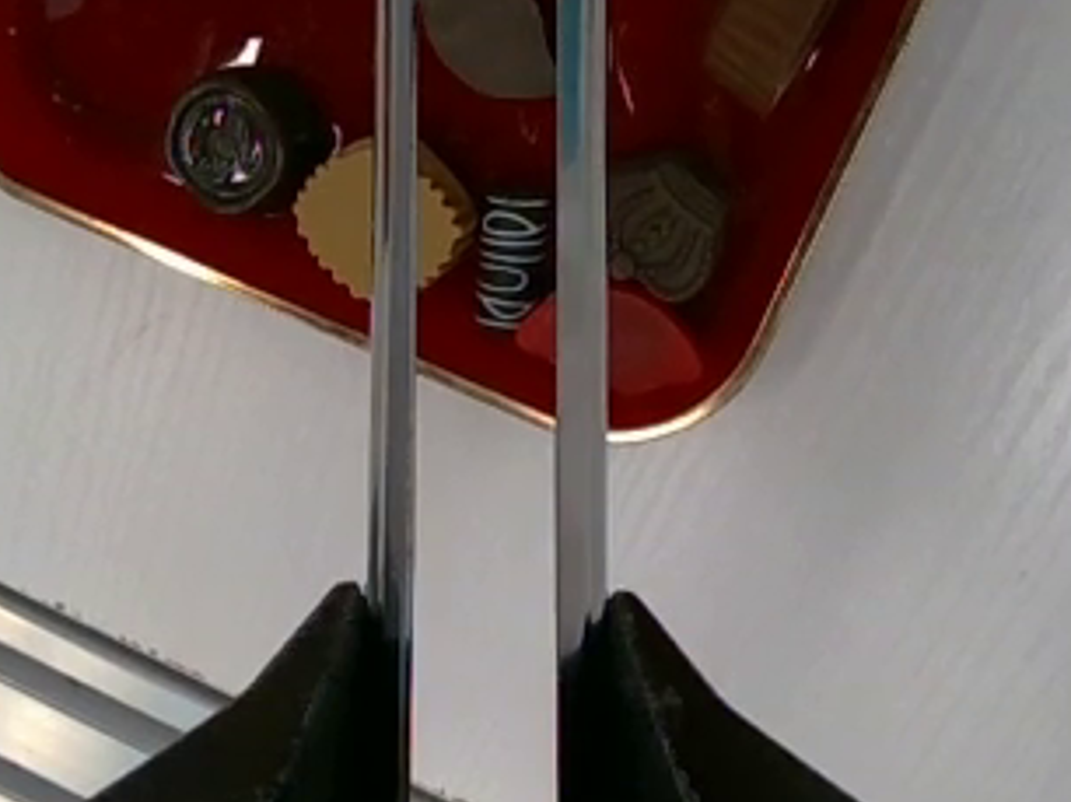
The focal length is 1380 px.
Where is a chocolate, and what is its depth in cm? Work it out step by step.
Position in the image: (246, 141)
Opposite edges: (192, 192), (298, 86)
Size in the image = √((298 − 192)² + (192 − 86)²) = 150 px
Actual size ≈ 2.8 cm
Distance from the camera = focal length × actual size / size in the image = 1380 × 2.8 / 150 = 25.8 cm
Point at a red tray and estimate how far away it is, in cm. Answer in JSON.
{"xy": [61, 36], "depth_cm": 26.3}
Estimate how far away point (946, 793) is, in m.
0.273
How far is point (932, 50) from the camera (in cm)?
23.2
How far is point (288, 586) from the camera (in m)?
0.292
